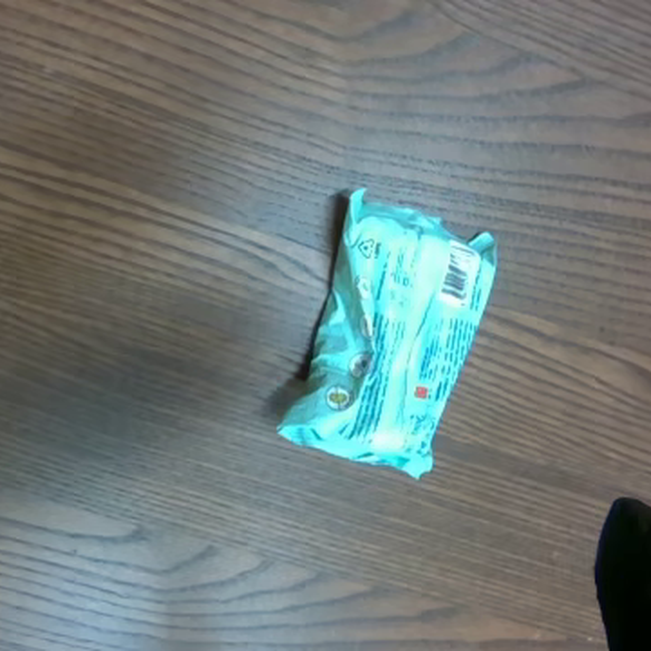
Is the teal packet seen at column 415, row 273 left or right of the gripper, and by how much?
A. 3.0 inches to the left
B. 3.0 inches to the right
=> B
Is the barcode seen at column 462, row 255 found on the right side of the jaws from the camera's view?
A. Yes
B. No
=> A
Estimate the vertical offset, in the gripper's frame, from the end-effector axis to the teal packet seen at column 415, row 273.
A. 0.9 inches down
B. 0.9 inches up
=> A
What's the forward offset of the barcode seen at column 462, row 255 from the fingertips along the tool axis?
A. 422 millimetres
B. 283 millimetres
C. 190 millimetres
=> C
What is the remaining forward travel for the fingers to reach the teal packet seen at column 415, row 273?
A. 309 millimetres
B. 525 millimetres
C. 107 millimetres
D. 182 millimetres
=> D
